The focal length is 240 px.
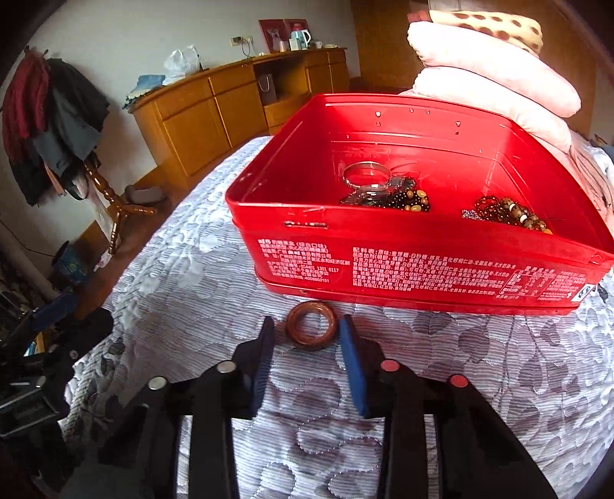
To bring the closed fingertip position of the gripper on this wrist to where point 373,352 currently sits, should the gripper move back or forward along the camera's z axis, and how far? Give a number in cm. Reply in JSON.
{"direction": "back", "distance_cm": 4.1}

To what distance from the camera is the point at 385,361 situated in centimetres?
7.9

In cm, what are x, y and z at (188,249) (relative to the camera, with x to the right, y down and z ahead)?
(-10.3, -1.0, 18.7)

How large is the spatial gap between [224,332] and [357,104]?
0.27 m

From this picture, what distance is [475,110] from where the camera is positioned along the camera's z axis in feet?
0.60

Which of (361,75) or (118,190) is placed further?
(361,75)

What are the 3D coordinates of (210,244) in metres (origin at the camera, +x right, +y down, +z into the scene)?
(-0.081, -0.015, 0.188)

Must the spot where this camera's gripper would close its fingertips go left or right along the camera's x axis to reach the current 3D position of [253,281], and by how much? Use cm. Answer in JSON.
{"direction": "left", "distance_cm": 3.7}

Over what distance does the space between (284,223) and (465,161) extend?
0.892ft

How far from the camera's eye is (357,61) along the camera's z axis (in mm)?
2748

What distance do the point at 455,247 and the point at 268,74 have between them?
2.00m

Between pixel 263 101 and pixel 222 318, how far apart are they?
1.88 metres

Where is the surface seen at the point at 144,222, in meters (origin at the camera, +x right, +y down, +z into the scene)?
(-1.043, -0.251, 1.239)

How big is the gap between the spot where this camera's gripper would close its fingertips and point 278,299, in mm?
28

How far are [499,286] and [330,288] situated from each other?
0.09 metres

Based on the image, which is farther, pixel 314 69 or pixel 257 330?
pixel 314 69

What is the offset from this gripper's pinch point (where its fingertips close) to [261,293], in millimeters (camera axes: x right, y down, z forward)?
(-31, -16, 21)

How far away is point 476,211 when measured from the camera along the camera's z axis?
163 mm

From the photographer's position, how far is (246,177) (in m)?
0.12

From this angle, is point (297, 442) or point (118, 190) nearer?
point (297, 442)

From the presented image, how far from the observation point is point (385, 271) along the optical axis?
10.4 cm

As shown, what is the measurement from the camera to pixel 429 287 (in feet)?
0.34

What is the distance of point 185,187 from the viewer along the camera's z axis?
4.455 ft

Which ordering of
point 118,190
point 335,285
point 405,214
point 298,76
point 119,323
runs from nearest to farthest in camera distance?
point 405,214
point 335,285
point 119,323
point 118,190
point 298,76

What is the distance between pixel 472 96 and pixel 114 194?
1.78 metres

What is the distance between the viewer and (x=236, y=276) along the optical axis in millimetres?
162

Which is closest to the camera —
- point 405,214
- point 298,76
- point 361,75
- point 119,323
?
point 405,214
